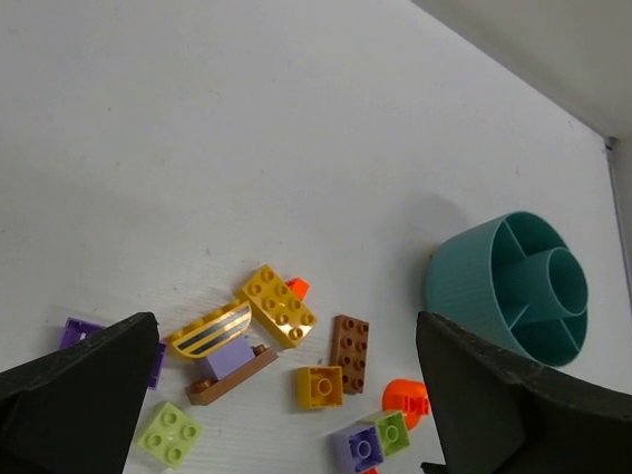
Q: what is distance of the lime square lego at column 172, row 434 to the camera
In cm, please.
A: approximately 28.2 centimetres
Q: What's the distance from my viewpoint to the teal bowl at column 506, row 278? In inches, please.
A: approximately 15.8 inches
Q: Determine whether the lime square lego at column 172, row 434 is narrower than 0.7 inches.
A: no
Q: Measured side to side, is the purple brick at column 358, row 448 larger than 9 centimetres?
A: no
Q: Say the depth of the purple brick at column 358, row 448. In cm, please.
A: approximately 34.7 centimetres
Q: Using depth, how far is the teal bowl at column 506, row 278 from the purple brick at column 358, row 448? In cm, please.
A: approximately 20.5 centimetres
